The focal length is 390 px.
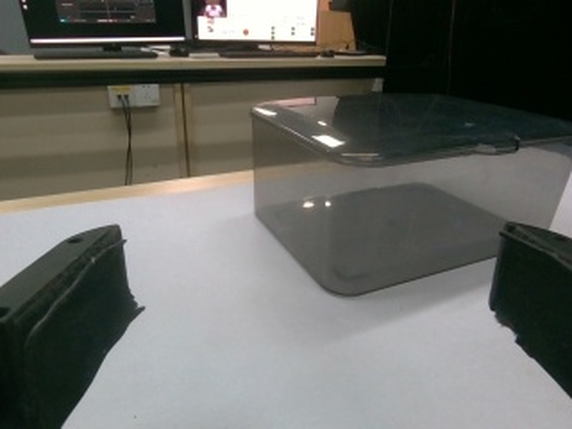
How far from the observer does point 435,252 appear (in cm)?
28.3

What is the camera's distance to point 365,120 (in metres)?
0.288

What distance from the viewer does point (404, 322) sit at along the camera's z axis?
24.6 cm

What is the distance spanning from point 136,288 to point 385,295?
0.172m

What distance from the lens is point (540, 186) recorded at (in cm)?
30.7

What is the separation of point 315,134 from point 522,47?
1.330 metres

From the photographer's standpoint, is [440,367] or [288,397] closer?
[288,397]

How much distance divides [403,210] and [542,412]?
12.5 cm

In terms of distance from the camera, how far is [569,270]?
72 mm

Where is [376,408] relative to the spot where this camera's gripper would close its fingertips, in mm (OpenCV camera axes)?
(39, 86, 75)

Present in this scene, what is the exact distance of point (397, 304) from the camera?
0.261m

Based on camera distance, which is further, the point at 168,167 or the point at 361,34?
the point at 361,34

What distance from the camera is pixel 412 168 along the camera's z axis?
23.9cm

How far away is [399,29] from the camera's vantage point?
4.468 ft

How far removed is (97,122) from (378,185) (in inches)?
52.46

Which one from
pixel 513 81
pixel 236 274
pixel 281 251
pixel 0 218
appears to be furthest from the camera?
pixel 513 81

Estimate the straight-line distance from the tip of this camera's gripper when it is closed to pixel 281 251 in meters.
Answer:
0.207

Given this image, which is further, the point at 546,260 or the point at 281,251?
the point at 281,251

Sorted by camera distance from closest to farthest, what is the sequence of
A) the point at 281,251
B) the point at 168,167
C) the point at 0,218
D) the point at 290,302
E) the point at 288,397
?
the point at 288,397 → the point at 290,302 → the point at 281,251 → the point at 0,218 → the point at 168,167

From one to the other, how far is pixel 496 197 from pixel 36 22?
1.726m

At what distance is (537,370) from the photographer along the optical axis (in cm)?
21.5

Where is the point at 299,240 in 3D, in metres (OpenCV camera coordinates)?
(0.010, 0.020, 0.295)

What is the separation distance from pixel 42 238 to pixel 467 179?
33.9 cm

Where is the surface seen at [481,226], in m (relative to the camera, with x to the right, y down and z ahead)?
(0.146, 0.009, 0.295)

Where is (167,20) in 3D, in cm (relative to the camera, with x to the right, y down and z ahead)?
(-49.8, -81.2, 159.8)

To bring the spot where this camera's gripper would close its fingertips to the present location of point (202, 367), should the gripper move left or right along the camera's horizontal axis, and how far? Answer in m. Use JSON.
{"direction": "left", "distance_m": 0.050}

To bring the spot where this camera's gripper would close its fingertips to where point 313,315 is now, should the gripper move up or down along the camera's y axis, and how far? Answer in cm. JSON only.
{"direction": "down", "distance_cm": 5.7}
